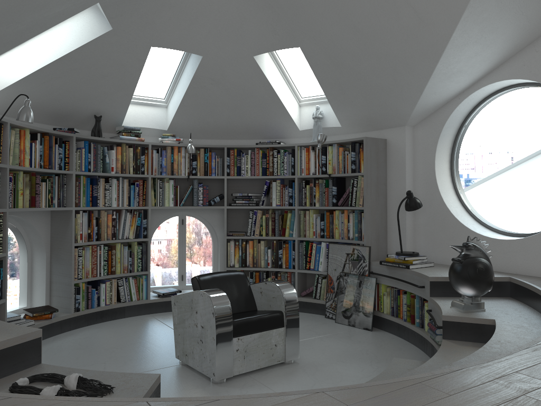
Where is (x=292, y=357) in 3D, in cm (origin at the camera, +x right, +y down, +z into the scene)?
(18, 139, 386)

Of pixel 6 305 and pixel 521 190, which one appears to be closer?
pixel 6 305

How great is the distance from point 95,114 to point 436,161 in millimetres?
3788

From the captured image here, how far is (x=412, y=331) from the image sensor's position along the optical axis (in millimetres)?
4412

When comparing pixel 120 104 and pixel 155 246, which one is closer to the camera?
pixel 120 104

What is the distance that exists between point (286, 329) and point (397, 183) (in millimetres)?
2233

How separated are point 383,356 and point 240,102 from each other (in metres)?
3.27

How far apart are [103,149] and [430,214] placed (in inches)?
145

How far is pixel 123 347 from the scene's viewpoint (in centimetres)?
431

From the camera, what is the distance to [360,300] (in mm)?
5002

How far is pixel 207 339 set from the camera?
11.5ft

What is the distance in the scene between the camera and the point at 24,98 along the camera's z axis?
175 inches

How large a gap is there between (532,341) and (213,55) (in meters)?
4.06

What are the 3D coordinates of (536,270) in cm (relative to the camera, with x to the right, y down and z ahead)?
(230, 70, 405)

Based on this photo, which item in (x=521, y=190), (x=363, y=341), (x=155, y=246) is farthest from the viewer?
(x=155, y=246)

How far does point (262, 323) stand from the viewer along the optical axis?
3705 mm

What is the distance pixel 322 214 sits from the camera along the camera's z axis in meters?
5.62

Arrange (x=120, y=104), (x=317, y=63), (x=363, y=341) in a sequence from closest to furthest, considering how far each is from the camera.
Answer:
1. (x=363, y=341)
2. (x=317, y=63)
3. (x=120, y=104)

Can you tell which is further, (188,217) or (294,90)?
(188,217)

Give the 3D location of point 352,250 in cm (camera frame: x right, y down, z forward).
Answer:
(91, 68, 521)

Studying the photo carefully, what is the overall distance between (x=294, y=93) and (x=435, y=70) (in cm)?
204

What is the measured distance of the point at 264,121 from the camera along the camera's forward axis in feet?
19.5

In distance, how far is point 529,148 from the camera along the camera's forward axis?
31791mm
